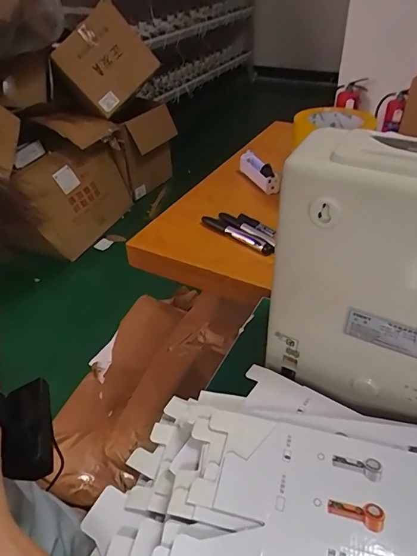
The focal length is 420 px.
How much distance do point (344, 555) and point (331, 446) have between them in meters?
0.063

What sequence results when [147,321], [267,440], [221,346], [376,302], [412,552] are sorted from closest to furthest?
[412,552], [267,440], [376,302], [221,346], [147,321]

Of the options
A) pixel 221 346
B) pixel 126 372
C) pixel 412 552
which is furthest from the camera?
pixel 126 372

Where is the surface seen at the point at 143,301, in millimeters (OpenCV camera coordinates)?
(-216, 78, 1382)

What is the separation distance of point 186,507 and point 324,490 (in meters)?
0.088

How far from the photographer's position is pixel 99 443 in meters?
1.014

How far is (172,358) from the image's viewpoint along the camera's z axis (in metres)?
1.035

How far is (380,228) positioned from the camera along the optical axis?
287mm

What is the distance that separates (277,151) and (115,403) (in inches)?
29.72

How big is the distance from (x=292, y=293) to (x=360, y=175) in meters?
0.182

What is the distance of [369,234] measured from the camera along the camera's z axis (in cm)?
30.0

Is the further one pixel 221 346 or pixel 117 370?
pixel 117 370

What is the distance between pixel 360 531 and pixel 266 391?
125 millimetres

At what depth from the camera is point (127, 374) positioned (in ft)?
3.801

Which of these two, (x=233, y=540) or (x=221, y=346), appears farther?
(x=221, y=346)

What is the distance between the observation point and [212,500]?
0.262 meters

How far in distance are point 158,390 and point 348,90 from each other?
7.044ft

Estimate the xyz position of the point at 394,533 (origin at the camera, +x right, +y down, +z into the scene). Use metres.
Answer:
(0.109, 0.150, 0.244)

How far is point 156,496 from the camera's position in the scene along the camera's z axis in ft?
0.983

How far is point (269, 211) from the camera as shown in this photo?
0.696 meters

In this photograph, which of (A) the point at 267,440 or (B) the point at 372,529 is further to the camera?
(A) the point at 267,440

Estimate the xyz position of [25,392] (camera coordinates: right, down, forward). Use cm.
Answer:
(-13.9, 8.7, 31.7)

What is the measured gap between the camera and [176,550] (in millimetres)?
243
